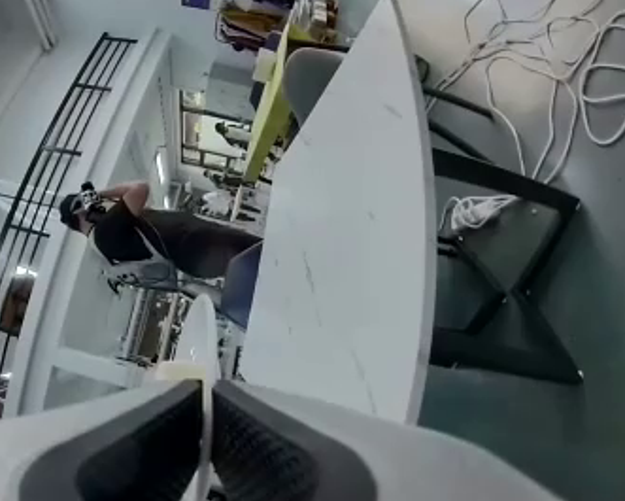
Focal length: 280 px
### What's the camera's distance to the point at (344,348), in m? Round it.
~0.36m.

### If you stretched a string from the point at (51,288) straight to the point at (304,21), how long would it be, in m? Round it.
~4.37m.

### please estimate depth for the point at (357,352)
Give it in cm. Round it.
~33cm.

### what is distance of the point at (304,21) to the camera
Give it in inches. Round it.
~117in.

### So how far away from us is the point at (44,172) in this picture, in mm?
~2581mm.

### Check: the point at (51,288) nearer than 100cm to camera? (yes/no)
No.

